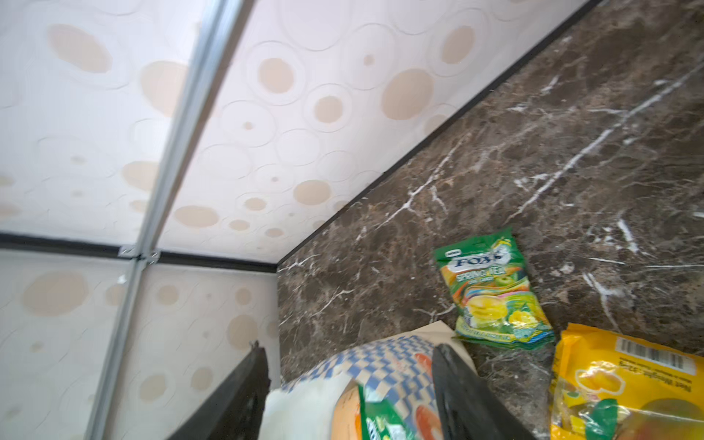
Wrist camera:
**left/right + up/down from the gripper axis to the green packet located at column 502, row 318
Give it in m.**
0.212 metres right, 0.184 metres down

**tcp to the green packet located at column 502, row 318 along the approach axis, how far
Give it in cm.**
18.3 centimetres

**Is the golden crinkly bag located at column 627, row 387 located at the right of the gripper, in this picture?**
yes

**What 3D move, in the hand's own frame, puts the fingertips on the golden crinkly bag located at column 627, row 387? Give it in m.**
0.263 metres right, 0.152 metres down, 0.076 metres forward

